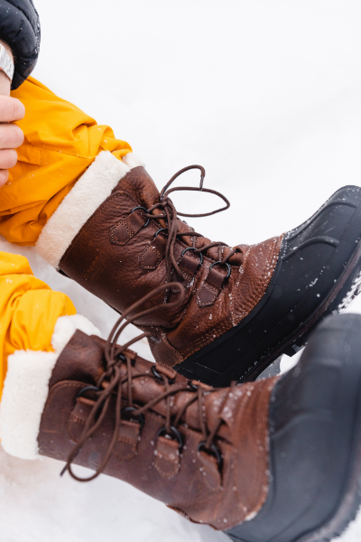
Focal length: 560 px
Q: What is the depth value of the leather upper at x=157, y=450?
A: 21.4 inches
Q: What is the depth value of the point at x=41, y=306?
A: 21.5 inches
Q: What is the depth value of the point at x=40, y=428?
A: 21.5 inches
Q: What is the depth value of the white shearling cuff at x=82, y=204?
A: 25.1 inches
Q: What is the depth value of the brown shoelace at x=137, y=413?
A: 21.5 inches
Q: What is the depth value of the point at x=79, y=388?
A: 21.4 inches
